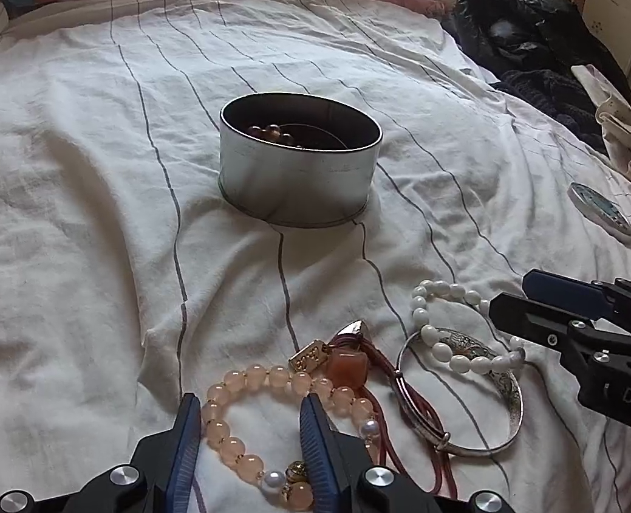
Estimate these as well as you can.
Prompt: I'd like the distance from the camera to the round silver tin at column 298, row 171. In cm, please.
Response: 19.2

Prompt: between the surface at column 25, row 263 and the surface at column 105, row 368 which is further from camera
Response: surface at column 25, row 263

Prompt: How far away does the surface at column 13, row 152 sit from the point where this was shot? In cm, please.
Response: 18.3

Prompt: Given the surface at column 28, row 74 and the surface at column 345, row 368, return the one farther from the camera.
Response: surface at column 28, row 74

Prompt: please estimate depth for the surface at column 17, row 306
In cm, please.
Response: 11.6

Prompt: Between the surface at column 13, row 152 and the round silver tin at column 298, row 171, what's the distance? In cm, please.
Response: 18.9

